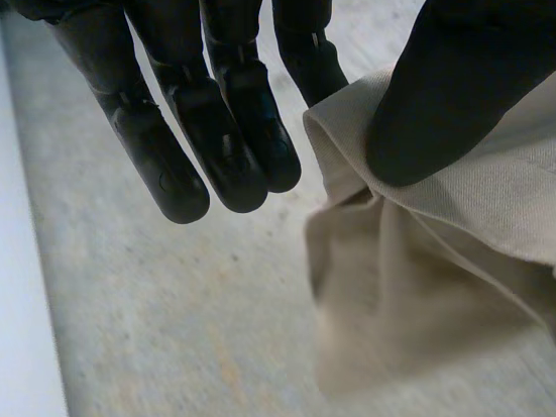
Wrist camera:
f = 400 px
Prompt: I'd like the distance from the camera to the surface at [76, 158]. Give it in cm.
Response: 74.8 cm.

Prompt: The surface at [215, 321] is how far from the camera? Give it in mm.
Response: 559 mm.

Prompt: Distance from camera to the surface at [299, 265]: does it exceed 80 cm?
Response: No.

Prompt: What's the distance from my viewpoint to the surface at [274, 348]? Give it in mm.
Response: 529 mm.

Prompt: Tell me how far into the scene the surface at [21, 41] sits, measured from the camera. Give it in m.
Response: 0.972 m.

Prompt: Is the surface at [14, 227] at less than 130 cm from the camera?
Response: Yes.

